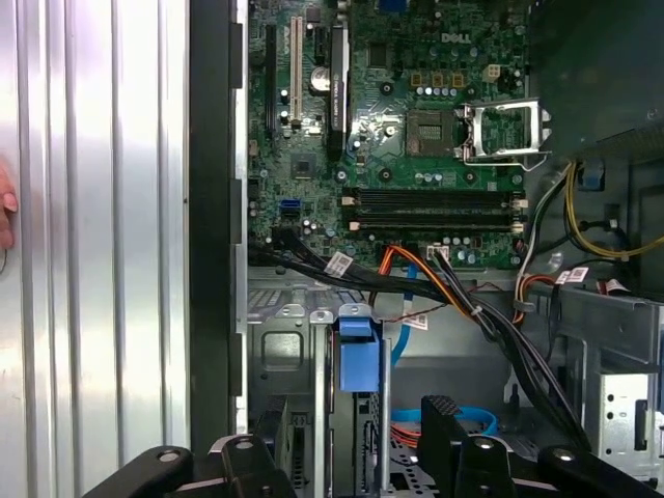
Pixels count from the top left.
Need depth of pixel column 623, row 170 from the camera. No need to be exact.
Roughly 38 centimetres.
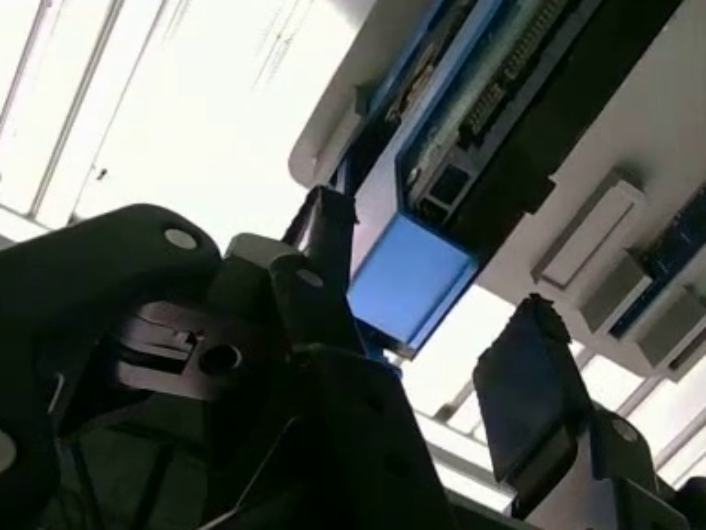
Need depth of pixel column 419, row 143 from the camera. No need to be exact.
Roughly 18 centimetres.
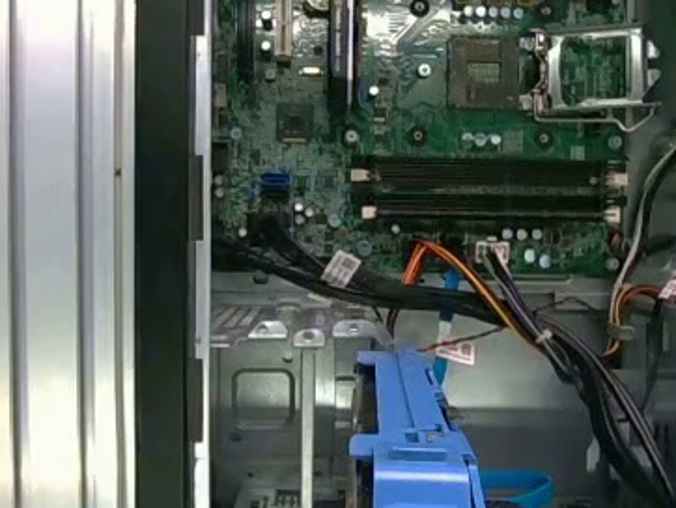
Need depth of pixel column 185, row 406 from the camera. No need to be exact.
Roughly 28 centimetres.
